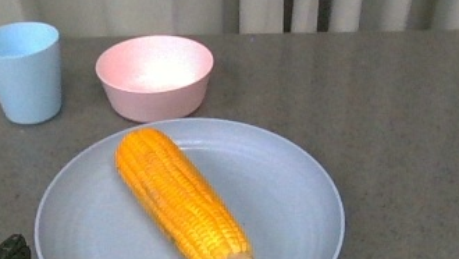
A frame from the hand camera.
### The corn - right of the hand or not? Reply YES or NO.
NO

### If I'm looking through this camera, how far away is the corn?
Around 41.1 cm.

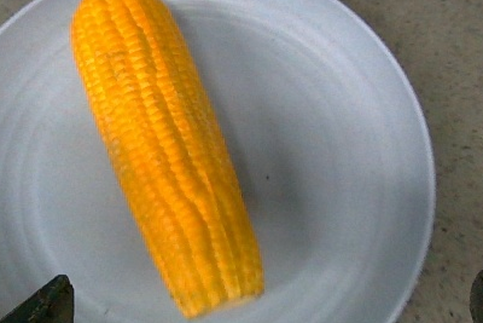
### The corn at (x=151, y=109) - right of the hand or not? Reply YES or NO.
NO

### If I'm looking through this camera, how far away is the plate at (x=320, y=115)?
Around 24.1 cm.

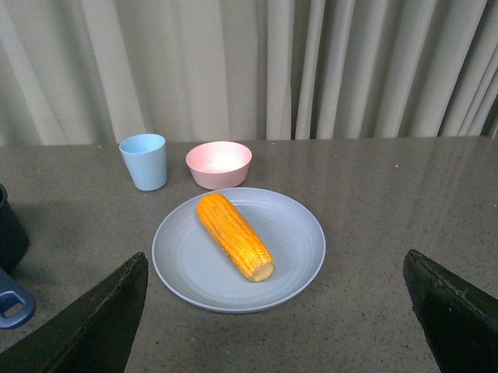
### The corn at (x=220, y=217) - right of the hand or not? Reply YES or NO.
NO

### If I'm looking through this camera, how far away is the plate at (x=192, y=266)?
Around 39.7 cm.

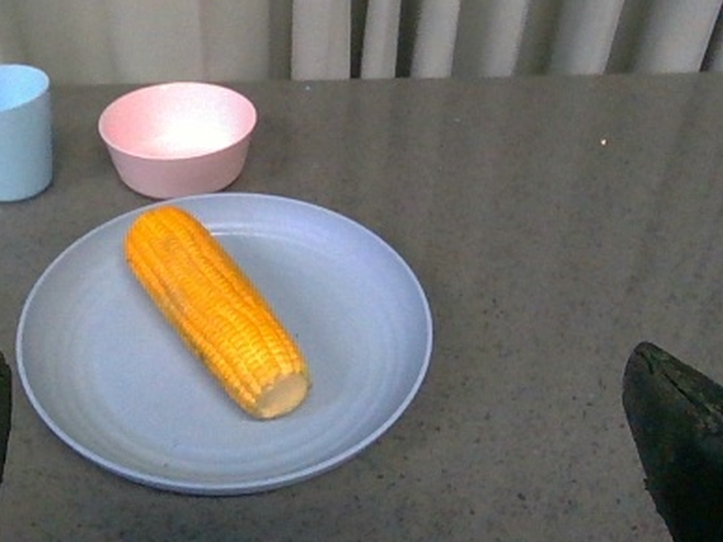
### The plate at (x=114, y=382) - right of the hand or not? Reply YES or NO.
NO

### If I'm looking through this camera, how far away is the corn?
Around 41.0 cm.

